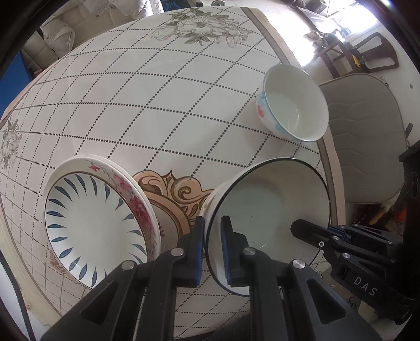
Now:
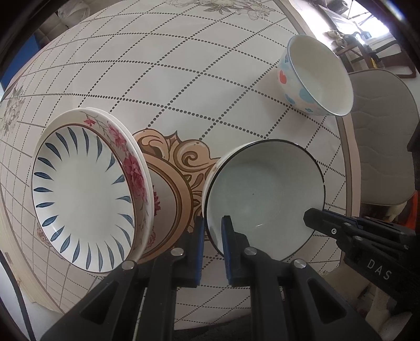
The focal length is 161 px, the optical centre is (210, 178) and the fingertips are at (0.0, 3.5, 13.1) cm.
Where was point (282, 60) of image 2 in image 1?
[259, 93]
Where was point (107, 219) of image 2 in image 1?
[120, 249]
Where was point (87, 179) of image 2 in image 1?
[98, 217]
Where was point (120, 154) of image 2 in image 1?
[125, 195]
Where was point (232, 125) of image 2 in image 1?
[218, 160]
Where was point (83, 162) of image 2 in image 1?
[93, 203]
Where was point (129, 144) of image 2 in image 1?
[133, 188]
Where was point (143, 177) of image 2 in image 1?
[149, 214]
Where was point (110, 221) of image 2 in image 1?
[123, 250]
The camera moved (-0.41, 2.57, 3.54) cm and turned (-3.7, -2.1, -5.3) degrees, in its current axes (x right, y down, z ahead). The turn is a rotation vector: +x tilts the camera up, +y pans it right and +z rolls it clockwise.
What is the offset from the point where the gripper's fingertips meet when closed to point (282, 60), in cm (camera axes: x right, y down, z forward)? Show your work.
In image 1: (259, 93)
Lens distortion: too large to triangulate
Estimated depth ≈ 13.9 cm
Right of the camera ≈ 8.5 cm
Down from the camera ≈ -14.0 cm
From the fingertips = (right, down, depth) - fingertips = (8.5, -14.0, 13.9) - (0.0, 3.5, 13.1) = (8.5, -17.5, 0.8) cm
Between the fingers? no
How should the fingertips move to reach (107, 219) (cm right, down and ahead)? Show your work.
In image 1: (120, 249)
Lens distortion: too large to triangulate
Estimated depth ≈ 15.7 cm
Right of the camera ≈ -12.2 cm
Down from the camera ≈ 4.9 cm
From the fingertips = (right, down, depth) - fingertips = (-12.2, 4.9, 15.7) - (0.0, 3.5, 13.1) = (-12.2, 1.4, 2.6) cm
Between the fingers? no
